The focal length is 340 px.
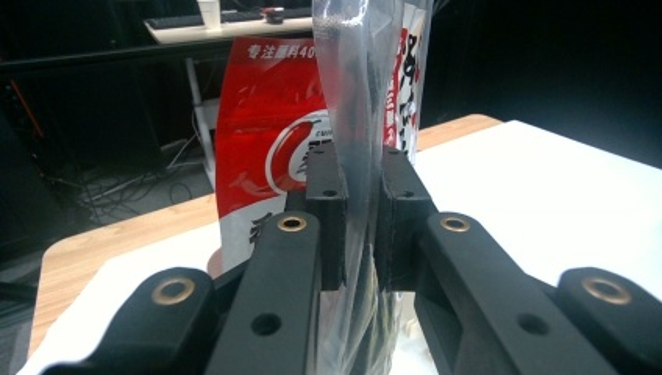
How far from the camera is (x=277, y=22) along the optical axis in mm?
1338

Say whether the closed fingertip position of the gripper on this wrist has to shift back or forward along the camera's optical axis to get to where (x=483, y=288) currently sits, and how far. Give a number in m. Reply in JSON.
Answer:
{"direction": "back", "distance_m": 0.050}

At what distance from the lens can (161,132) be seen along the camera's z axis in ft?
6.119

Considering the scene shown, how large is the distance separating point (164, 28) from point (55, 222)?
33.60 inches

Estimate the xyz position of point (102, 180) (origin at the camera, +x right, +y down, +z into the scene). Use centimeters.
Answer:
(-120.5, -3.9, 177.3)

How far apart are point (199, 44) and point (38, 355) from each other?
97.2 centimetres

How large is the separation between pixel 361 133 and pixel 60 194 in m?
1.901

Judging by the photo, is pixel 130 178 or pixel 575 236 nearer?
pixel 575 236

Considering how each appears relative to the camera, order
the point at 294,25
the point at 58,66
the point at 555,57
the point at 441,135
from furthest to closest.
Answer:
1. the point at 294,25
2. the point at 555,57
3. the point at 58,66
4. the point at 441,135

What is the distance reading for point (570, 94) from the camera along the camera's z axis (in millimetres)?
1089

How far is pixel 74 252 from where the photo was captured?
402 mm

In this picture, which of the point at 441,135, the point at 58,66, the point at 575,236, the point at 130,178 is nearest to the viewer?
the point at 575,236

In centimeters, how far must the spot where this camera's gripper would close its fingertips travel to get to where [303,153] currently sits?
12.1

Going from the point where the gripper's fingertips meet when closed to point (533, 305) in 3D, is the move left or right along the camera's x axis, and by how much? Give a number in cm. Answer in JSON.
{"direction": "right", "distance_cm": 2.8}

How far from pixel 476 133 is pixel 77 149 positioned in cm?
176.4

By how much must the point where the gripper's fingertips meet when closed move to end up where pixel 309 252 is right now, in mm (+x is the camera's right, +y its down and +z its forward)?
(-9, 18, -40)

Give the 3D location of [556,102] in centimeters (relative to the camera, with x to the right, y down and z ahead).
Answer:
(76.8, -29.1, 114.4)

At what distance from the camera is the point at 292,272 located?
2.45 inches

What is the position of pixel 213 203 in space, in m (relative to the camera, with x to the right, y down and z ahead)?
(-0.166, 0.023, 0.479)

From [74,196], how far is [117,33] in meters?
0.799

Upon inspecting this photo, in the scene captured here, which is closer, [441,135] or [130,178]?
[441,135]

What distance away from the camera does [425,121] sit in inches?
67.00

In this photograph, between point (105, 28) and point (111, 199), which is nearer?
point (105, 28)

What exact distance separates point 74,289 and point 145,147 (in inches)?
61.09

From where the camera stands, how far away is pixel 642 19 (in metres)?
0.863

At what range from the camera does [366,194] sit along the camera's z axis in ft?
0.292

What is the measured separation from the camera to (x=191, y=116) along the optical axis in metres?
1.775
